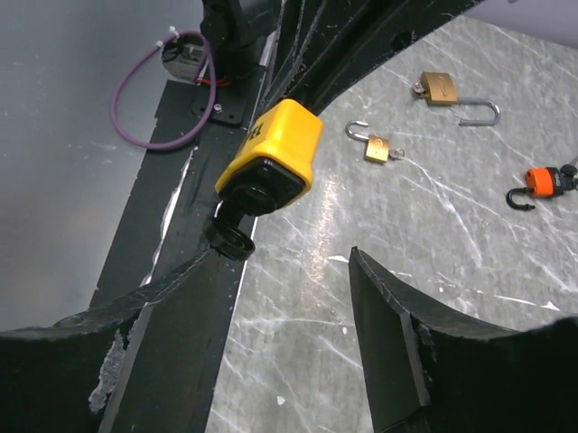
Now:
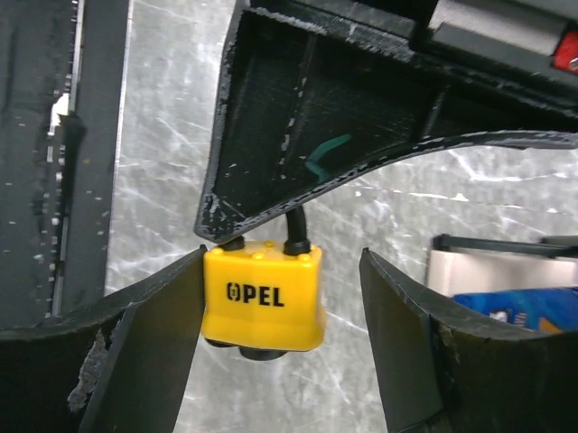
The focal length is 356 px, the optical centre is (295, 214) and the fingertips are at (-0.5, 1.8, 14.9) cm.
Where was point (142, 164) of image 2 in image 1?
[267, 247]
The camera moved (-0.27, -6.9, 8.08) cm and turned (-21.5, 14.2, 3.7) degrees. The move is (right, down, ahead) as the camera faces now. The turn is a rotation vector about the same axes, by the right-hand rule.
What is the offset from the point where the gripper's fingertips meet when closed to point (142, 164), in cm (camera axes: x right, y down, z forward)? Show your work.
Match in image 1: (267, 247)
Lens distortion: small
Without the rotation = (267, 247) rotated by (21.5, -14.2, -3.7) degrees = (168, 113)
Disparity in y = 113 - 164 = -51 px
Pixels from centre = 113 - 214 = -101 px
Depth = (focal length * move down - pixels from centre * move ahead) / disparity = (356 * (-6.9) - (-101) * 8.08) / (-51) = (-2456.4 - (-816.08)) / (-51) = -1640.32 / (-51) = 32.2 cm
Right of the camera ~ -14.0 cm
Down from the camera ~ -4.5 cm
From the fingertips = (right, down, depth) - fingertips = (-14.0, -4.5, 32.2) - (-0.5, 1.8, 14.9) = (-13.5, -6.3, 17.3) cm
Would the fingertips close on that exact spot? no
